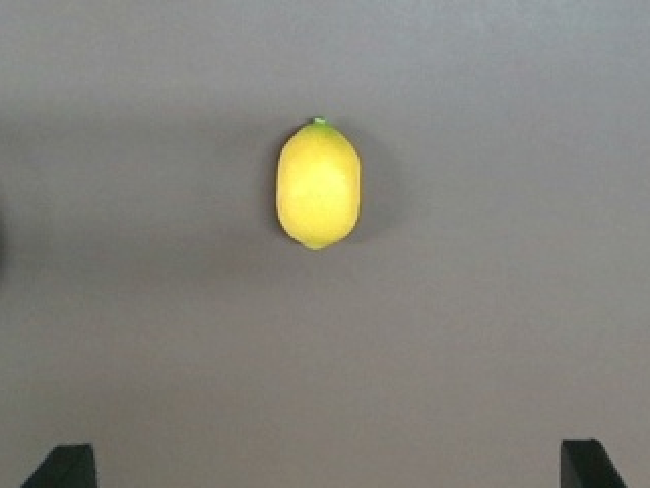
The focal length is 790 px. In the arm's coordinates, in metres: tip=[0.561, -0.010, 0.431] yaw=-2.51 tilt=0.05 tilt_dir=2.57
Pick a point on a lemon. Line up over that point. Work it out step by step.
Lemon: at (317, 161)
Spot straight below the gripper: (351, 165)
Gap right in the picture ≈ -0.022 m
Gap up in the picture ≈ 0.004 m
Picture right, in the arm's axes = (cos(yaw), sin(yaw)) = (cos(-2.51), sin(-2.51)) = (-0.807, -0.590)
Picture up, in the arm's axes = (-sin(yaw), cos(yaw)) = (0.590, -0.807)
Move = gap right * picture right + gap up * picture up = -0.022 * (-0.807, -0.590) + 0.004 * (0.590, -0.807) = (0.020, 0.010) m
New position = tip + move = (0.561, -0.010) + (0.020, 0.010) = (0.581, 0.000) m
Length of the move = sqrt(0.020^2 + 0.010^2) = 0.022 m
Lined up before moving (within 0.02 m)? 0.022 >= 0.02, so no
